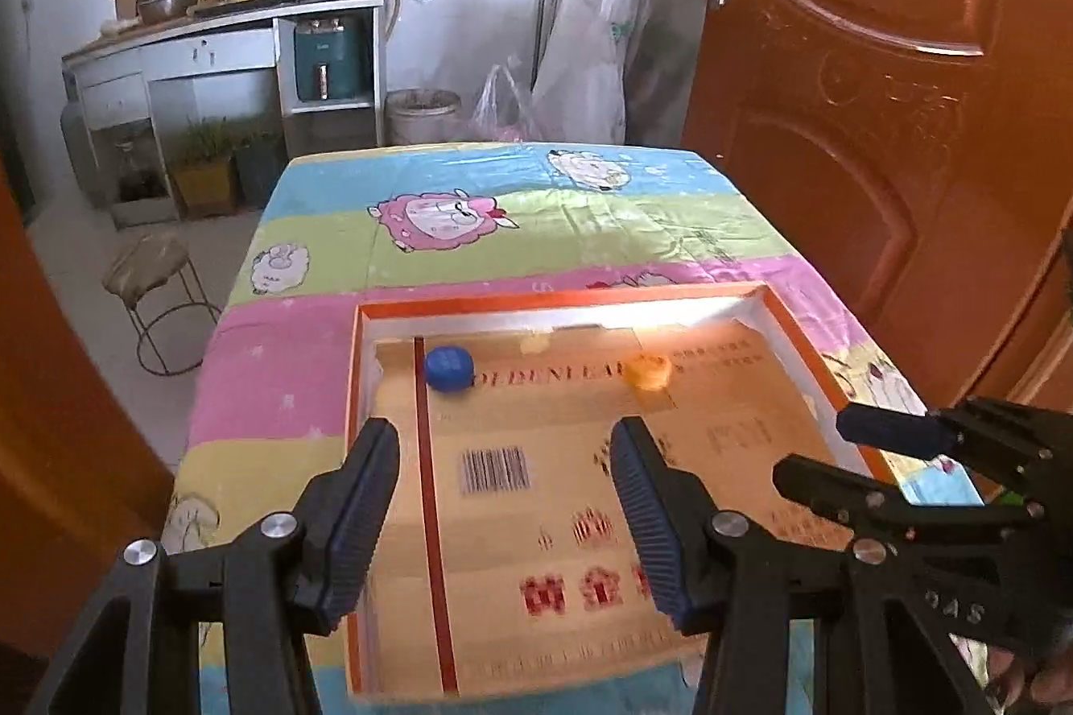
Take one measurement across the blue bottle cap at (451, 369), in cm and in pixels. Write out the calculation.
Real span ~ 3.0 cm
Endpoints: (423, 369), (474, 369)
Span in the image = 474 - 423 = 51 px
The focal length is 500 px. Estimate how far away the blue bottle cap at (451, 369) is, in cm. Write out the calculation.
Distance = focal length * real span / span in the image = 500 * 3.0 / 51 = 29.4 cm
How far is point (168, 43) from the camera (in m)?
1.15
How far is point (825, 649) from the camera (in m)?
0.05
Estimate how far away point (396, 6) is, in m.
1.65
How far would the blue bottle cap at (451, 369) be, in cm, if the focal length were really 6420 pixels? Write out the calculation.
Distance = focal length * real span / span in the image = 6420 * 3.0 / 51 = 377.6 cm
